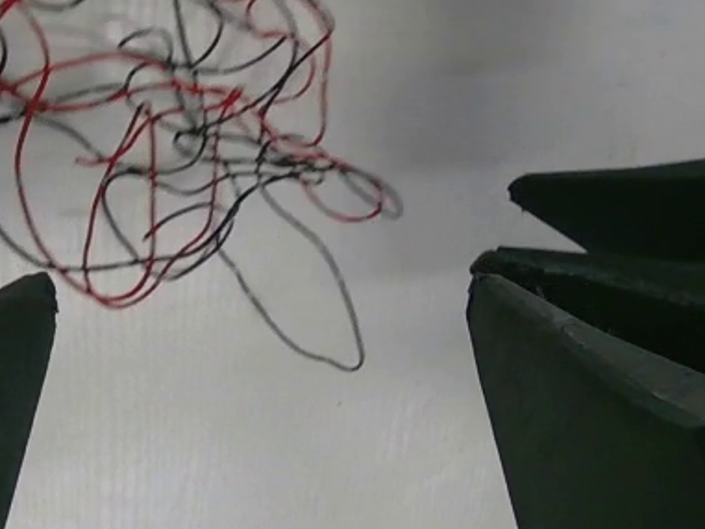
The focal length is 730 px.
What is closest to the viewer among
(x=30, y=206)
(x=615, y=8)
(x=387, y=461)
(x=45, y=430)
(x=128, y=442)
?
(x=30, y=206)

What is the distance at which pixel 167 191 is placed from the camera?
259 mm

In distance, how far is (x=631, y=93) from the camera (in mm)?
372

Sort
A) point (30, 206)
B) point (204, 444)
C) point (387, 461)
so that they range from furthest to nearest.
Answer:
point (387, 461)
point (204, 444)
point (30, 206)

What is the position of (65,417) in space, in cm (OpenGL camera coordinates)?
(-10.9, -5.8, -27.1)

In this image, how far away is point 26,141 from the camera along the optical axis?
0.741 feet

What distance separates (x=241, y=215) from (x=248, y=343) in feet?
0.187

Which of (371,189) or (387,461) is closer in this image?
(371,189)

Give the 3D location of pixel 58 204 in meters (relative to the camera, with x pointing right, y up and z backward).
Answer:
(-0.101, 0.020, -0.239)

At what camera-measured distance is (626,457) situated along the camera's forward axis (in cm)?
9.1

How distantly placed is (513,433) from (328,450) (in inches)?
9.15

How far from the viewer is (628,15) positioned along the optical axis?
35.1 cm

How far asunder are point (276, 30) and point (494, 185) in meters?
0.136

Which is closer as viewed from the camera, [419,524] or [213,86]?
[213,86]

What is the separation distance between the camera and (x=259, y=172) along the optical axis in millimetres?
277

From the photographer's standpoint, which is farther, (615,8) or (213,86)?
(615,8)

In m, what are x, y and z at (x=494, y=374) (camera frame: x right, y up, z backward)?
(0.026, -0.020, -0.139)

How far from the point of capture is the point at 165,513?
313mm

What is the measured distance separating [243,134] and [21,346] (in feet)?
0.514

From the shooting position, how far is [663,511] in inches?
3.28

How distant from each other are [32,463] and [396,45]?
0.216m

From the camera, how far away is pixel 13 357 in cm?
12.0

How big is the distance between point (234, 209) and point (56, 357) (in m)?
0.086
